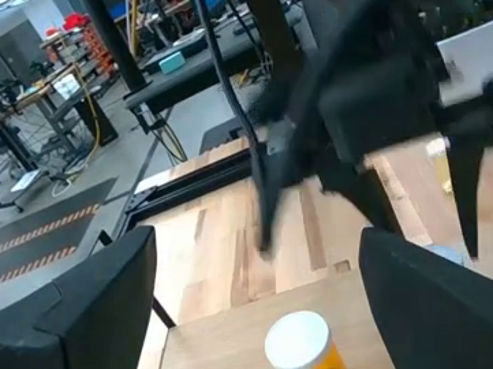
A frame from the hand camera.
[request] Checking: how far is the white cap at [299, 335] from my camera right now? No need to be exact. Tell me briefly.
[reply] I'd say 29cm.
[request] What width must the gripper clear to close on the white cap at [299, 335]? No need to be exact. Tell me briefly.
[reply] About 4cm, judging by the image.
